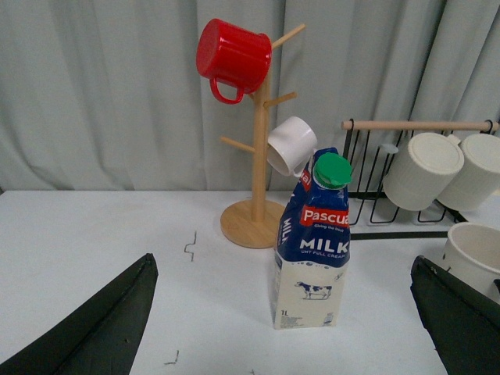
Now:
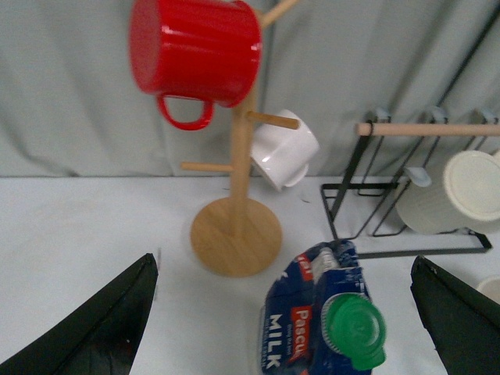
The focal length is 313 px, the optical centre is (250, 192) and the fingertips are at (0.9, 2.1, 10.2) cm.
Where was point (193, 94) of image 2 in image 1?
[231, 79]
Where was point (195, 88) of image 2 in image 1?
[233, 75]
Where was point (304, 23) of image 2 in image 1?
[300, 55]
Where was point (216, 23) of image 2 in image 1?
[247, 39]
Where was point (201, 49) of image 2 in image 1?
[238, 51]
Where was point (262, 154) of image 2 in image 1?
[277, 141]
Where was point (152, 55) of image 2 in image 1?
[211, 53]
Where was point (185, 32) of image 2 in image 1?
[230, 41]
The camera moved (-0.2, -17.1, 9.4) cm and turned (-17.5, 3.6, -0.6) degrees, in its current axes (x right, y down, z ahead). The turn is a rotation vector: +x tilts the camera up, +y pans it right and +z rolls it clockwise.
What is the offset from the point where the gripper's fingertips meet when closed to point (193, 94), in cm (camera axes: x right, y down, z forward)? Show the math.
Same point in image 1: (231, 79)
Lens distortion: small
Without the rotation = (231, 79) rotated by (17.5, -3.6, 0.6) degrees = (208, -49)
Shift in y = -49 - 94 = -143 px
Pixels from centre = -49 - 192 = -241 px
Depth = (focal length · move down - pixels from centre · move ahead) / shift = (313 · (-17.1) - (-241) · 9.4) / (-143) = (-5352.3 - (-2265.4)) / (-143) = -3086.9 / (-143) = 21.6 cm
Right of the camera = (x - centre x) · depth / focal length = (193 - 250) · 21.6 / 313 = -3.9 cm
Down from the camera = (y - centre y) · depth / focal length = (94 - 192) · 21.6 / 313 = -6.8 cm
Offset = (right, down, depth) - fingertips = (-3.9, -6.8, 21.6) - (0.9, 2.1, 10.2) = (-4.8, -8.9, 11.4) cm
Is that point where the fingertips would close? no
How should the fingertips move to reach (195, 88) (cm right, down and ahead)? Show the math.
Same point in image 1: (233, 75)
Lens distortion: small
Without the rotation = (233, 75) rotated by (17.5, -3.6, 0.6) degrees = (210, -54)
Shift in y = -54 - 88 = -142 px
Pixels from centre = -54 - 192 = -246 px
Depth = (focal length · move down - pixels from centre · move ahead) / shift = (313 · (-17.1) - (-246) · 9.4) / (-142) = (-5352.3 - (-2312.4)) / (-142) = -3039.9 / (-142) = 21.4 cm
Right of the camera = (x - centre x) · depth / focal length = (195 - 250) · 21.4 / 313 = -3.8 cm
Down from the camera = (y - centre y) · depth / focal length = (88 - 192) · 21.4 / 313 = -7.1 cm
Offset = (right, down, depth) - fingertips = (-3.8, -7.1, 21.4) - (0.9, 2.1, 10.2) = (-4.7, -9.2, 11.2) cm
Is that point where the fingertips would close? no
